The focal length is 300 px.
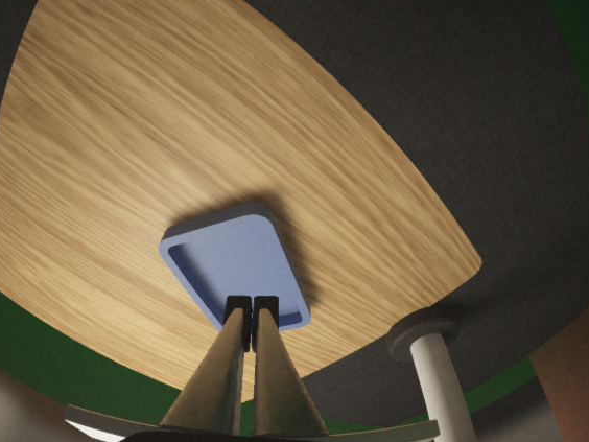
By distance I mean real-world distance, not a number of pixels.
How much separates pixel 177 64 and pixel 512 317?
47.8 cm

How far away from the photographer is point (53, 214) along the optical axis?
0.20m

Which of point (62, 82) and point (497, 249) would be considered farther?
point (497, 249)

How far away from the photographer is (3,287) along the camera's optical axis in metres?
0.26

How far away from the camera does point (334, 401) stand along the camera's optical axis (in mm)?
437

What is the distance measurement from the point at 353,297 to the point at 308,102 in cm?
18.2

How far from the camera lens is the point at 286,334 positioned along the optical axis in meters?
0.31

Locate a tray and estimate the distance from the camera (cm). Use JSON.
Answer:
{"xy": [235, 262], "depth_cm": 23.7}

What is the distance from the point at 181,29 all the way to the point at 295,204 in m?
0.14

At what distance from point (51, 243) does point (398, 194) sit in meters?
0.31

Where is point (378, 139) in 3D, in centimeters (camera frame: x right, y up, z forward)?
(5.5, 5.3, 18.7)

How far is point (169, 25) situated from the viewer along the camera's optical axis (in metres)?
0.14

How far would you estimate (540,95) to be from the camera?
0.541 feet

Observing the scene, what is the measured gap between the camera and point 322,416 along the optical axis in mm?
482

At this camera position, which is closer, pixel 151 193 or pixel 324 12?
pixel 324 12

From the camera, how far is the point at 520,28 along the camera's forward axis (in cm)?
13.7

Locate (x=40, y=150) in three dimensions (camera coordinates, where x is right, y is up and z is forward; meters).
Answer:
(-0.195, 0.055, 0.169)
